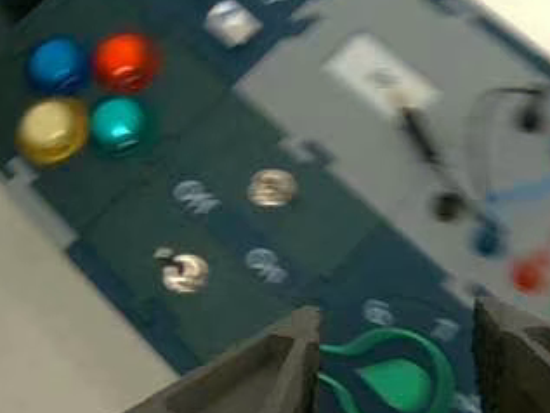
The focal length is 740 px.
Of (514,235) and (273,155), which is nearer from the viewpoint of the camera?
(514,235)

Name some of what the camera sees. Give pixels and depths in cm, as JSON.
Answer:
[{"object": "green knob", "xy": [391, 382], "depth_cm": 30.1}]

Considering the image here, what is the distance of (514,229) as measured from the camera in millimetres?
307

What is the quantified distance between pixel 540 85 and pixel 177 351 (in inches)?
7.83

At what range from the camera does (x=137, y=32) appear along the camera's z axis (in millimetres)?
370

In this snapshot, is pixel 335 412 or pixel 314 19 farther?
pixel 314 19

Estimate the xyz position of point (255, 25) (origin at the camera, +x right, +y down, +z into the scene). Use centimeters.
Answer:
(-0.8, -8.8, 36.0)

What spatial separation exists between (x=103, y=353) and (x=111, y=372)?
12 mm

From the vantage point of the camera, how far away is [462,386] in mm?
297

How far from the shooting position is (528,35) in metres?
0.425

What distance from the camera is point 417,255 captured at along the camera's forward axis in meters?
0.312

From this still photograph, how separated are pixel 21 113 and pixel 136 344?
13.6 cm

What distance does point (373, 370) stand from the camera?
0.996 ft

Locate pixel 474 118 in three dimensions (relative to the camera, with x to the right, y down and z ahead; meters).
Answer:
(0.091, -0.040, 0.326)

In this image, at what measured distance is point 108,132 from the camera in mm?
347

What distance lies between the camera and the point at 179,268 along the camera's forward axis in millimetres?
330

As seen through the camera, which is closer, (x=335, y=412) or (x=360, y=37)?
(x=335, y=412)

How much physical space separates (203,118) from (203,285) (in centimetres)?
7.9
